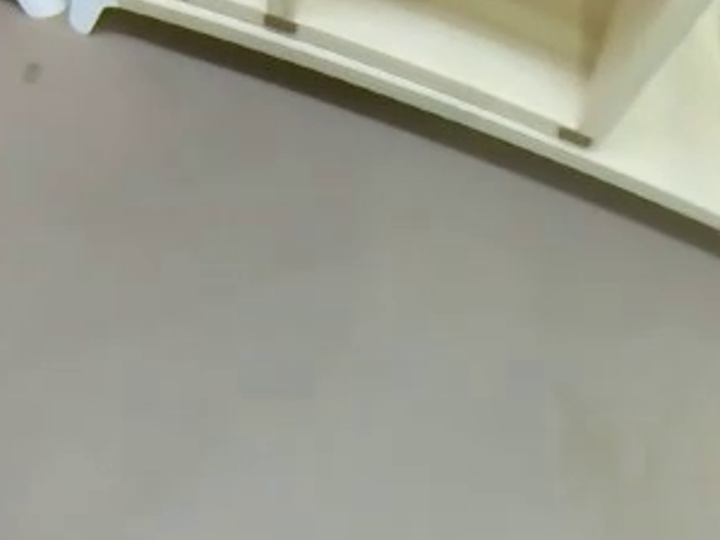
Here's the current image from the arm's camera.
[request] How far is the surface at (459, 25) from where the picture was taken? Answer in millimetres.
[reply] 531 millimetres.
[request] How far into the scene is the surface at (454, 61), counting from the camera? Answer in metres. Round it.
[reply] 0.52 metres.
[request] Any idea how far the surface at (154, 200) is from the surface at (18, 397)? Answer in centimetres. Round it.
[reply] 15 centimetres.
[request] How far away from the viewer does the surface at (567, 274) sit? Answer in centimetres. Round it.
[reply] 55 centimetres.
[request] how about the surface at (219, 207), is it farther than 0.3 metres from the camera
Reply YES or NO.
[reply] YES.
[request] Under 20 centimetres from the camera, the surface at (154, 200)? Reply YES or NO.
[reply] NO.
